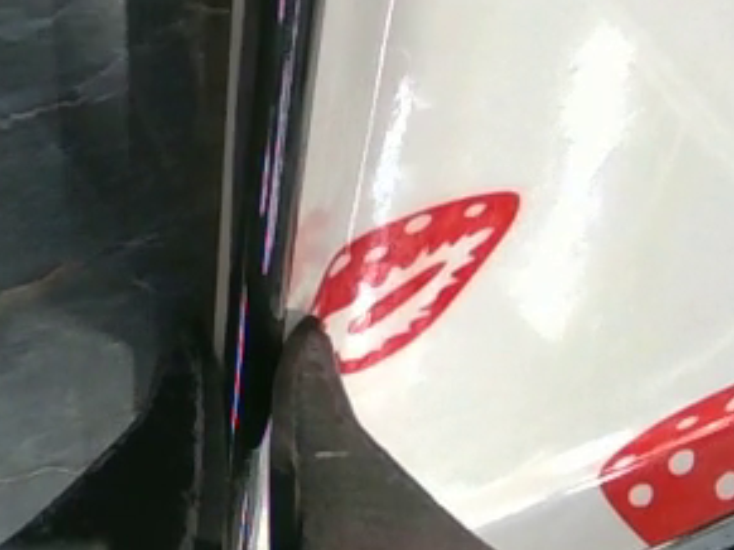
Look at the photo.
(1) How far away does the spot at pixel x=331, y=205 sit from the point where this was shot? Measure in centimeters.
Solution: ~14.2 cm
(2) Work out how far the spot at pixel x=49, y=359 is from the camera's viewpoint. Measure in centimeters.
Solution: ~14.0 cm
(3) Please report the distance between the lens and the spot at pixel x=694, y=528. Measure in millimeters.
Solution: ~300 mm
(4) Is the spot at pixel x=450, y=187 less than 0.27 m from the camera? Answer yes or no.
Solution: yes
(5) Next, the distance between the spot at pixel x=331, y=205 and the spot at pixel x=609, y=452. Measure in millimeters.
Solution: ~121 mm
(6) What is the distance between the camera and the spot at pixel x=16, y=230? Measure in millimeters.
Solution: ~121 mm
